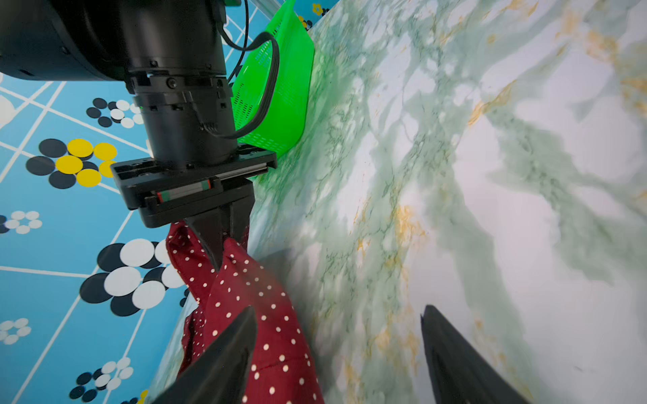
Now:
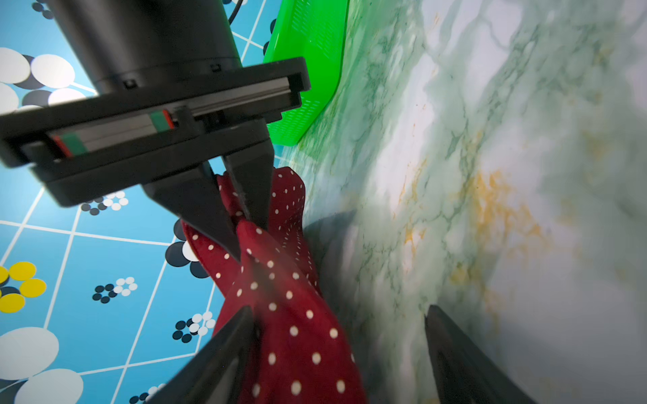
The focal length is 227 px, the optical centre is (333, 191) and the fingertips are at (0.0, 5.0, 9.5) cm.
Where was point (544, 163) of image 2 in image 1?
[426, 201]
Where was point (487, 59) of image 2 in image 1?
[403, 145]
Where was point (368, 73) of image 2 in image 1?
[329, 132]
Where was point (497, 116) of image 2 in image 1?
[407, 176]
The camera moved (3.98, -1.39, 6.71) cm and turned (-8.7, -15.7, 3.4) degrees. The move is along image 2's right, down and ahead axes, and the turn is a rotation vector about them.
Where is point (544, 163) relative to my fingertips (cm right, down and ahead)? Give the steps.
Match in image 1: (426, 201)
Lens distortion: small
Without the rotation = (426, 201) rotated by (8.7, 15.7, -3.4) degrees = (511, 156)
Parallax in x = 511 - 544 = -33 px
Pixels from centre = 511 - 333 = 178 px
Depth = (focal length * move right - pixels from centre * move ahead) / parallax = (227 * 3.98 - 178 * 6.71) / (-33) = (903.46 - 1194.38) / (-33) = -290.92 / (-33) = 8.8 cm
Right of the camera = (x - centre x) * depth / focal length = (544 - 333) * 8.8 / 227 = 8.2 cm
Down from the camera = (y - centre y) * depth / focal length = (163 - 191) * 8.8 / 227 = -1.1 cm
From the fingertips = (right, down, depth) - fingertips = (8.2, -1.1, 8.8) - (0.0, 5.0, 9.5) = (8.2, -6.1, -0.7) cm
Is that point where the fingertips would close? no
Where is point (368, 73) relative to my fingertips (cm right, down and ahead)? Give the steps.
Match in image 1: (329, 132)
Lens distortion: small
Without the rotation = (329, 132) rotated by (8.7, 15.7, -3.4) degrees = (389, 89)
Parallax in x = 389 - 368 = 21 px
Pixels from centre = 389 - 333 = 56 px
Depth = (focal length * move right - pixels from centre * move ahead) / parallax = (227 * 3.98 - 56 * 6.71) / 21 = (903.46 - 375.76) / 21 = 527.7 / 21 = 25.1 cm
Right of the camera: about 3.8 cm
Down from the camera: about -12.2 cm
From the fingertips = (right, down, depth) - fingertips = (3.8, -12.2, 25.1) - (0.0, 5.0, 9.5) = (3.8, -17.2, 15.6) cm
Is that point where the fingertips would close? no
